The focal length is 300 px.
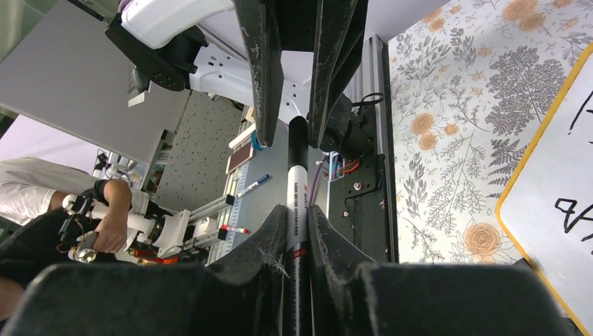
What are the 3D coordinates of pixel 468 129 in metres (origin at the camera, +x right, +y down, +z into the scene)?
(0.248, -0.061, 0.440)

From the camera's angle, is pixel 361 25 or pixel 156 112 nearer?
pixel 361 25

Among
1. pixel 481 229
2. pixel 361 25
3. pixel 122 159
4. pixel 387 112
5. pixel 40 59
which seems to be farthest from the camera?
pixel 122 159

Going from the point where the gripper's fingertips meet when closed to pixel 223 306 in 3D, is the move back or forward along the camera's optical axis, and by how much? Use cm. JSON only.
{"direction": "back", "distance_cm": 10.6}

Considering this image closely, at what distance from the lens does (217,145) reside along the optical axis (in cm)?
247.4

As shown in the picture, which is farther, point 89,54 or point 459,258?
point 89,54

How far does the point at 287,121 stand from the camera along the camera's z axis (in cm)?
50.1

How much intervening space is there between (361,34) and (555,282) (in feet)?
0.945

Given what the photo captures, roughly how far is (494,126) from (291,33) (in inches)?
13.74

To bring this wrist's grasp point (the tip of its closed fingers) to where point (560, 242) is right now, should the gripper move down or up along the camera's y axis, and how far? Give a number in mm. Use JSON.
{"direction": "down", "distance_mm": 45}

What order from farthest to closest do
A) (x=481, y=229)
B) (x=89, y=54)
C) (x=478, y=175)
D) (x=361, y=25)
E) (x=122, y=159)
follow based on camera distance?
(x=122, y=159) > (x=89, y=54) > (x=478, y=175) > (x=481, y=229) > (x=361, y=25)

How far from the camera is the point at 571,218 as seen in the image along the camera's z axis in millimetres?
248

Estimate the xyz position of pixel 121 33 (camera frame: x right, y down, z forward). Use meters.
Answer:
(-0.222, -0.172, 0.373)

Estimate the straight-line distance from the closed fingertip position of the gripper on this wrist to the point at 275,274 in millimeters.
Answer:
69

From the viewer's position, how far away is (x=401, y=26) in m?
0.667

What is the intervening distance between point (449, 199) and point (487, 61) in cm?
22.9

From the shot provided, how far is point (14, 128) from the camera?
258.9 cm

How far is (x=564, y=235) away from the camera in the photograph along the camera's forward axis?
25.8cm

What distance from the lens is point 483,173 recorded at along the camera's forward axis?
0.399 m

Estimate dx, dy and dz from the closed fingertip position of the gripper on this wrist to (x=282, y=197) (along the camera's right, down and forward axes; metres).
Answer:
(-0.038, 0.044, 0.566)

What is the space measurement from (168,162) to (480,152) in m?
2.180

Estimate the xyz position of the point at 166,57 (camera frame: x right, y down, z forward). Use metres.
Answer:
(-0.187, -0.160, 0.424)

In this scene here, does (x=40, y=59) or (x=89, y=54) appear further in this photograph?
(x=89, y=54)

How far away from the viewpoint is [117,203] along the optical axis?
0.965 m

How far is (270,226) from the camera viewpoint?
0.109 m

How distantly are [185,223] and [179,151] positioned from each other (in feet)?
4.590

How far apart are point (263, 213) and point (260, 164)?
0.576 feet
